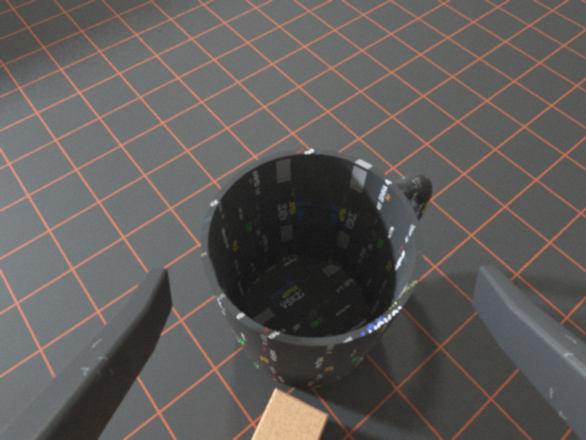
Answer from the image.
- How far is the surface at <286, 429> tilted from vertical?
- 90 degrees
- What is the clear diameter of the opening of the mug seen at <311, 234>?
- 3 inches
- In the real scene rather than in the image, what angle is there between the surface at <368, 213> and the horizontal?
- 89 degrees
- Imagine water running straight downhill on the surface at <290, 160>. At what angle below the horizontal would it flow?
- 90 degrees
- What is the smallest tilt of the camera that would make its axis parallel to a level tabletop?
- 59 degrees
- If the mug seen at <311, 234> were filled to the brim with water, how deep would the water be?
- 4 inches
